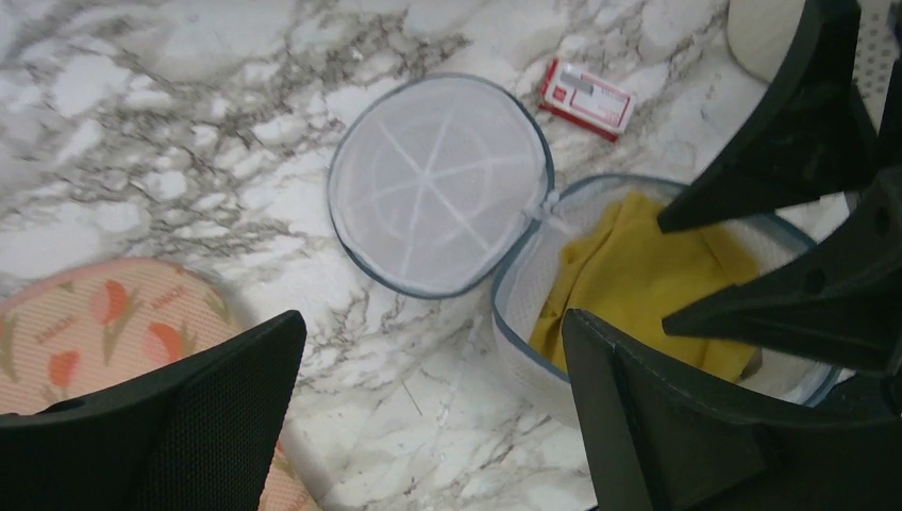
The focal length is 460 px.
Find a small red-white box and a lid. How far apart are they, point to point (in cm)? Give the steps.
Small red-white box: pixel (581, 98), depth: about 35.6 cm
Lid: pixel (443, 172), depth: about 32.3 cm
Gap across the image: about 12.4 cm
Depth gap = 35.6 - 32.3 = 3.3 cm
Distance = sqrt(gap across the image^2 + depth gap^2) = sqrt(12.4^2 + 3.3^2) = 12.8 cm
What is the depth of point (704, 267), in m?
0.264
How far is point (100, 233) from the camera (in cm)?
33.7
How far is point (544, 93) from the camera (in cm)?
35.3
